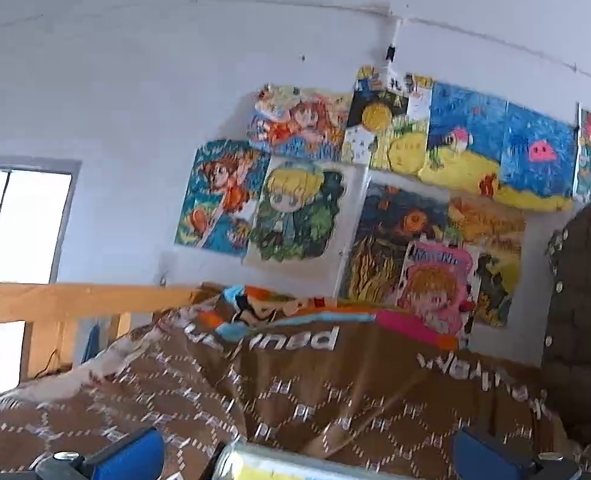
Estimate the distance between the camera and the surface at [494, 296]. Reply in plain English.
About 1.27 metres from the camera.
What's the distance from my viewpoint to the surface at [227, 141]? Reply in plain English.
The depth is 1.48 metres.
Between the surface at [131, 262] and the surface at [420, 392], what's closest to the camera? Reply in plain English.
That's the surface at [420, 392].
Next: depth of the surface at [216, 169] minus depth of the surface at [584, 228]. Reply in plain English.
It's 0.50 metres farther away.
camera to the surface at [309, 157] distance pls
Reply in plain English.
It's about 1.43 metres away.
